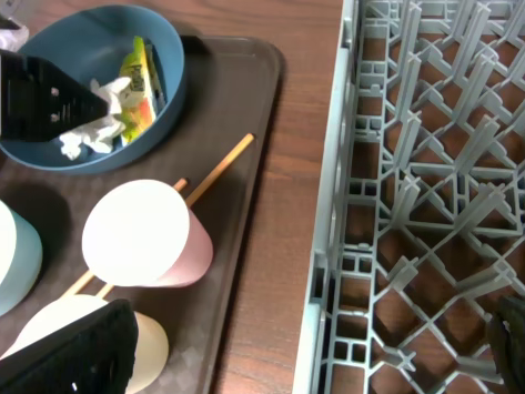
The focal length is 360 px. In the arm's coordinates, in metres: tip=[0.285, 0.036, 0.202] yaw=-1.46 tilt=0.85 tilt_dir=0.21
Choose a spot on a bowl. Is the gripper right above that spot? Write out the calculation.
Bowl: pixel (10, 260)
Going straight down, the gripper lands at: (334, 347)
Offset right in the image ≈ -0.267 m
Offset up in the image ≈ 0.065 m
Image right, in the arm's axes = (cos(yaw), sin(yaw)) = (cos(-1.46), sin(-1.46)) = (0.111, -0.994)
Image up, in the arm's axes = (-sin(yaw), cos(yaw)) = (0.994, 0.111)
Move = offset right × image right + offset up × image up = -0.267 × (0.111, -0.994) + 0.065 × (0.994, 0.111) = (0.035, 0.273) m
Goal = tip + move = (0.285, 0.036) + (0.035, 0.273) = (0.320, 0.309) m
Length of the move = √(0.035² + 0.273²) = 0.275 m
Lined up (within 0.02 m)? 0.275 ≥ 0.02, so no
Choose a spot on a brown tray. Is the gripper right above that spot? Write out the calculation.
Brown tray: pixel (232, 62)
Going straight down, the gripper lands at: (334, 347)
Offset right in the image ≈ -0.108 m
Offset up in the image ≈ 0.297 m
Image right, in the arm's axes = (cos(yaw), sin(yaw)) = (cos(-1.46), sin(-1.46)) = (0.111, -0.994)
Image up, in the arm's axes = (-sin(yaw), cos(yaw)) = (0.994, 0.111)
Move = offset right × image right + offset up × image up = -0.108 × (0.111, -0.994) + 0.297 × (0.994, 0.111) = (0.283, 0.140) m
Goal = tip + move = (0.285, 0.036) + (0.283, 0.140) = (0.568, 0.176) m
Length of the move = √(0.283² + 0.140²) = 0.316 m
Lined up (within 0.02 m)? 0.316 ≥ 0.02, so no
